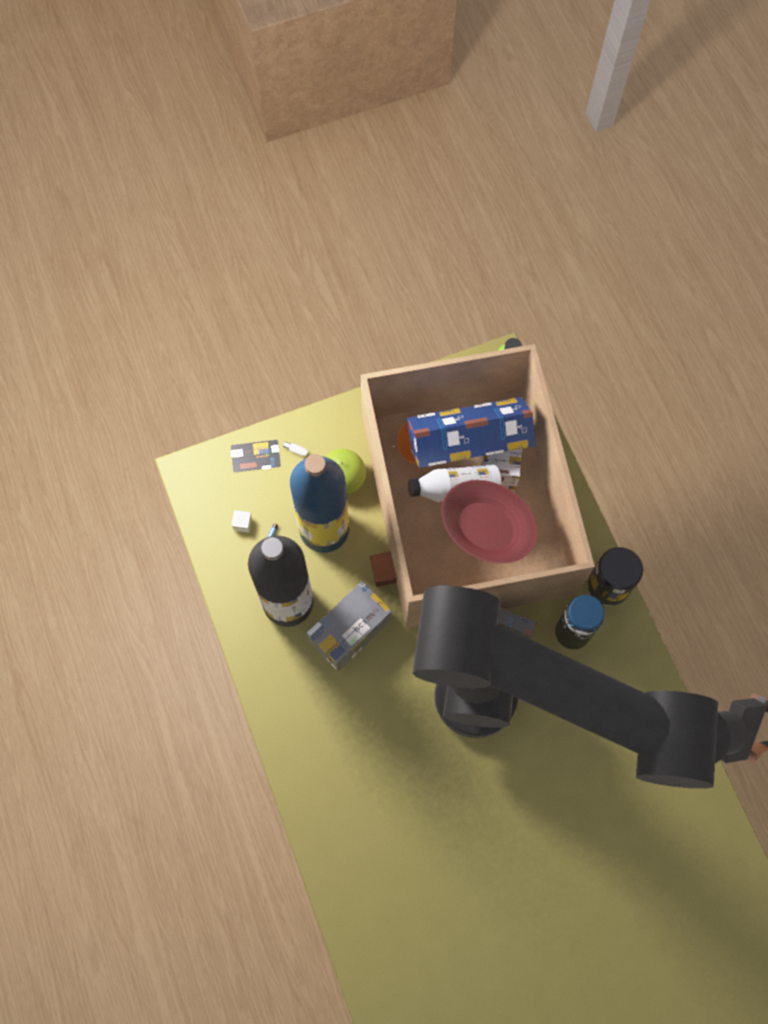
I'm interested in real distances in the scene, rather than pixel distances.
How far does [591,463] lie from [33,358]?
1.495 m

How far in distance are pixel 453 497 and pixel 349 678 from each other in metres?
0.352

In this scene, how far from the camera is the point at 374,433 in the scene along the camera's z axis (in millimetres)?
1882

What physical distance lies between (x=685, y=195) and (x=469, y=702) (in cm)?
201.4

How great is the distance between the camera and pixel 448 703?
1.774 metres

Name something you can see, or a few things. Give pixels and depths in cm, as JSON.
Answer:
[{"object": "bottle", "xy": [320, 503], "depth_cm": 176.6}, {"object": "box", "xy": [471, 432], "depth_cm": 190.1}]

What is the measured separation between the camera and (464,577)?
6.481 feet

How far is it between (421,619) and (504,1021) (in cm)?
68.3

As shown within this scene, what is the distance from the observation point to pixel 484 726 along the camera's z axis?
182.9cm

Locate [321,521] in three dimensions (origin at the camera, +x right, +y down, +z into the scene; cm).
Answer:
(-10.0, 1.5, 183.3)

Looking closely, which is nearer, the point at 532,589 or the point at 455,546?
the point at 532,589

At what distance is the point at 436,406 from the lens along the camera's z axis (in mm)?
2081

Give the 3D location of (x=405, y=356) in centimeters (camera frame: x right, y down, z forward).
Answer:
(5.7, -41.4, 304.6)

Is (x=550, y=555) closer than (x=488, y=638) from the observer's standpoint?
No

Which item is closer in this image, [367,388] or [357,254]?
[367,388]

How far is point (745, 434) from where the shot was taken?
2.975m

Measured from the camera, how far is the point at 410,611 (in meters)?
1.848

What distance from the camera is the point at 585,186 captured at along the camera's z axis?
3224 millimetres
